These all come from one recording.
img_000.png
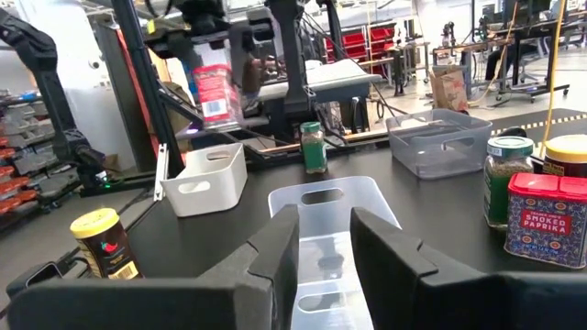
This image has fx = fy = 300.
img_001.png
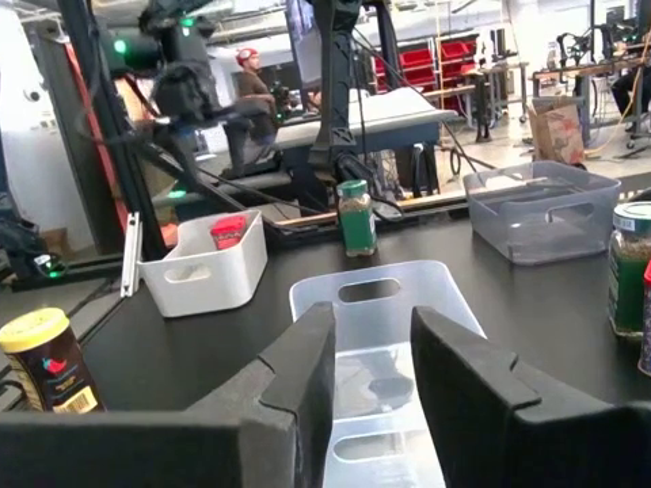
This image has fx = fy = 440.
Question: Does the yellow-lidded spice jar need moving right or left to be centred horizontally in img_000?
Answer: right

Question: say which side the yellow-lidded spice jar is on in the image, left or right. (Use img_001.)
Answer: left

